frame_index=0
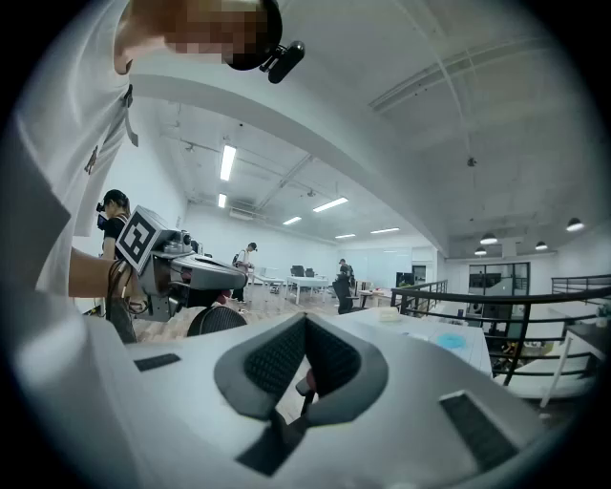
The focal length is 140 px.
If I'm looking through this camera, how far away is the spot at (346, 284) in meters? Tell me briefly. 2.58 m, roughly.
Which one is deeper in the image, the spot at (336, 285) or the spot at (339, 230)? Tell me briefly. Looks like the spot at (339, 230).
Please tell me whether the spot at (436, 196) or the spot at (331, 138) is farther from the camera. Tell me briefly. I think the spot at (436, 196).
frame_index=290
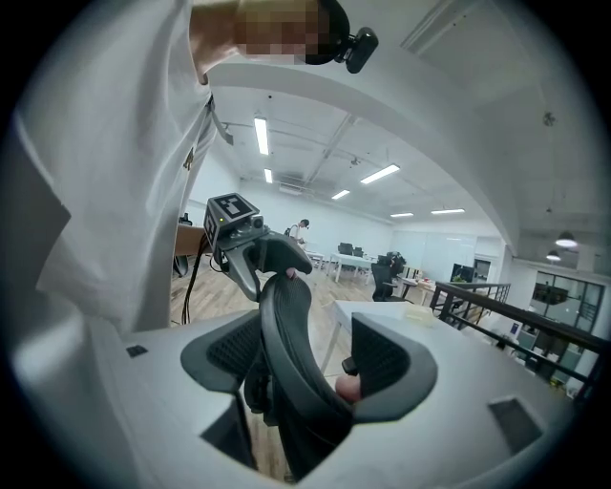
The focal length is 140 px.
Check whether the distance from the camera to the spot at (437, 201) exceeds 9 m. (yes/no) No
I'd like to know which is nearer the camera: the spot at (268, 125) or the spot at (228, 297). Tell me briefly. The spot at (228, 297) is in front.
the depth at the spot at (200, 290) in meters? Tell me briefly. Roughly 1.80 m from the viewpoint.
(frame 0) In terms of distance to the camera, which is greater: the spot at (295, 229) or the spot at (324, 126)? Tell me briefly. I'd go with the spot at (295, 229).
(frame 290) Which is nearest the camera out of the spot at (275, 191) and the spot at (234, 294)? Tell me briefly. The spot at (234, 294) sits closer.
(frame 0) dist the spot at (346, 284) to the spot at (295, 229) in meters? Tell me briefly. Estimated: 3.67 m.
